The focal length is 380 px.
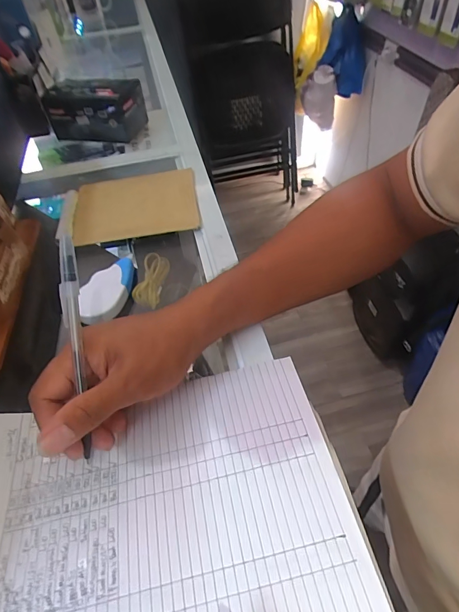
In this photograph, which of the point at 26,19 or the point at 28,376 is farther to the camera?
the point at 26,19

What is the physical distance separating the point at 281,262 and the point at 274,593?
0.234 m

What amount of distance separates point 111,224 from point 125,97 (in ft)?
0.862

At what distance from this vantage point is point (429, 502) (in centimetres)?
26.6

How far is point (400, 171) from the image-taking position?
14.24 inches

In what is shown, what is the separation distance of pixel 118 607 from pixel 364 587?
0.138 meters

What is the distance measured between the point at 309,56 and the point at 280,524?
2.082m

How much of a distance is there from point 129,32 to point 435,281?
1262 millimetres

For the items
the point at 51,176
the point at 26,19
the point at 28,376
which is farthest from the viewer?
the point at 26,19

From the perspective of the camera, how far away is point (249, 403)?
0.967ft

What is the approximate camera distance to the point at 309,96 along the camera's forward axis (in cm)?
166.1

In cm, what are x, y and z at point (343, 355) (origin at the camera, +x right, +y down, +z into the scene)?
(45.5, 20.0, 153.2)

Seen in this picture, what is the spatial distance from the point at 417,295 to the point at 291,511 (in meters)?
1.176

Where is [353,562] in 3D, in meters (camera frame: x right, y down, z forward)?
(0.071, 0.146, 0.218)

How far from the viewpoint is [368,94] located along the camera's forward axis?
1.620 metres

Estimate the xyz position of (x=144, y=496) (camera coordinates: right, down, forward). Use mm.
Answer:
(-56, 126, 254)

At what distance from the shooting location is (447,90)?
1082mm

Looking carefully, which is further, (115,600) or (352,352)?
(352,352)

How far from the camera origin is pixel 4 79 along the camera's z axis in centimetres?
60.2

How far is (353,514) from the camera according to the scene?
23.5 cm

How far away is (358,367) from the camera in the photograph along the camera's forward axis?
4.912ft

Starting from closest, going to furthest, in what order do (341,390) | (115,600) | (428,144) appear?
(115,600) < (428,144) < (341,390)

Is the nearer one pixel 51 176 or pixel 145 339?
pixel 145 339
